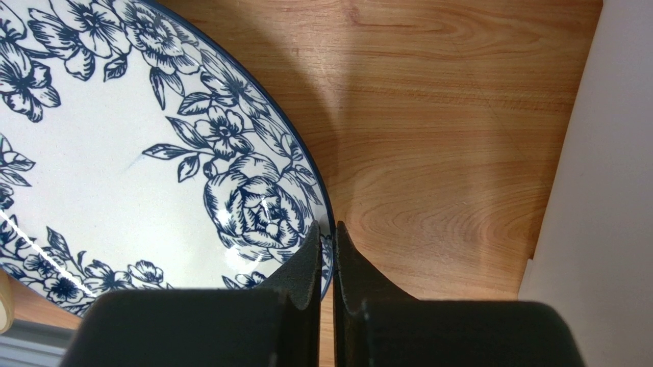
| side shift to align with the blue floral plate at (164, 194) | Left 9 cm |
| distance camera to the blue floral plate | 17 cm |
